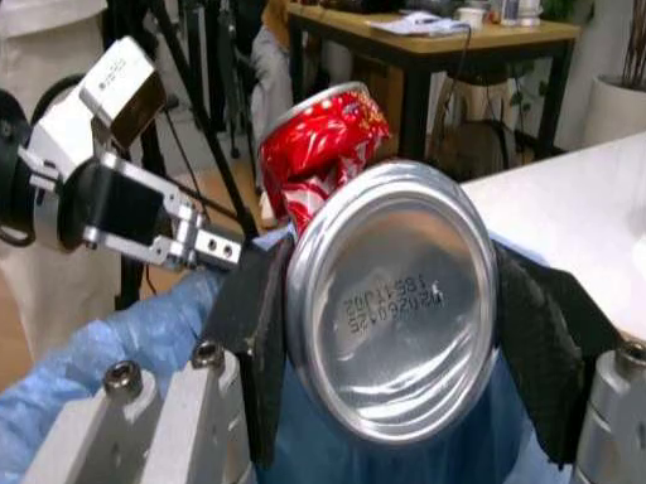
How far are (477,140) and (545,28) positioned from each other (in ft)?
1.748

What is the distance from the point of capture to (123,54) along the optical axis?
0.856 ft

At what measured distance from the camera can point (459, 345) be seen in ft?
0.394

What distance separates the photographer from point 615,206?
1.131 ft

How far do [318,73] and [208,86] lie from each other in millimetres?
904

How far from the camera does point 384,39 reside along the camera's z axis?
1303 mm

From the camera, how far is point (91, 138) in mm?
255

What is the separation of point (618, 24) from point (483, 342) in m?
2.848

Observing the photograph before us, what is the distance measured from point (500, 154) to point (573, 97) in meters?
1.103

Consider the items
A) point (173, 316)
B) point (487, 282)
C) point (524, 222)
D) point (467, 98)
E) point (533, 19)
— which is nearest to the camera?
point (487, 282)

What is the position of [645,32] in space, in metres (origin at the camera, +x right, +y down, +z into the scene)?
(1.594, -0.779, 1.938)

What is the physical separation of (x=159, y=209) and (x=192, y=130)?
282.5cm

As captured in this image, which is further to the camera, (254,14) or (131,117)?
(254,14)

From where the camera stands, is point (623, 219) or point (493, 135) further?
point (493, 135)

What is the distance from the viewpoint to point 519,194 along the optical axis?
14.28 inches

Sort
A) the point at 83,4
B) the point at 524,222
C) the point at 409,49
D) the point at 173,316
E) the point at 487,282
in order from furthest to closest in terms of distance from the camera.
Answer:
the point at 409,49, the point at 83,4, the point at 524,222, the point at 173,316, the point at 487,282

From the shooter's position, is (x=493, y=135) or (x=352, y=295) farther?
(x=493, y=135)

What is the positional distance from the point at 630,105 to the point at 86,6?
2221 mm

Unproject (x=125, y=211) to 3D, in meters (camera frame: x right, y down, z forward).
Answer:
(-0.117, -0.014, 0.249)

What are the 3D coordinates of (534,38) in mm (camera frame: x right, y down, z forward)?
(726, -524, 1369)

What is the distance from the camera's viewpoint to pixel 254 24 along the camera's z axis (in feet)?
7.535

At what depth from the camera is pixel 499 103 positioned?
2305 mm

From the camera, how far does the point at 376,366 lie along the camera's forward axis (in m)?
0.121
